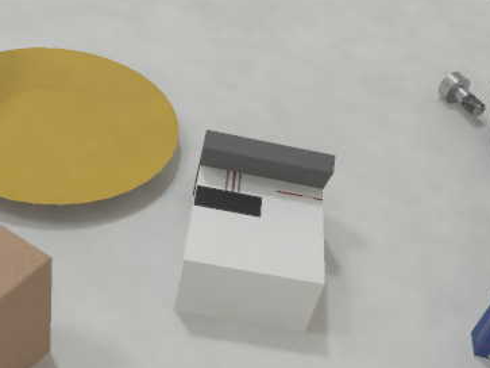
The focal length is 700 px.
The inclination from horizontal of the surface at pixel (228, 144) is 25°.
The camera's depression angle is 41°.
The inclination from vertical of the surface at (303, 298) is 0°.
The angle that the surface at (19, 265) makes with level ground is 0°.
